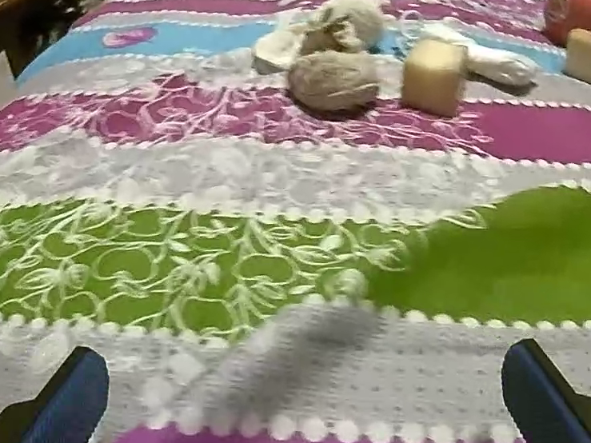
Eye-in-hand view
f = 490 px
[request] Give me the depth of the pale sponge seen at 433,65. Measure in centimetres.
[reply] 24.5
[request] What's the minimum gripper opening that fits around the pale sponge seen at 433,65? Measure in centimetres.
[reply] 3.3
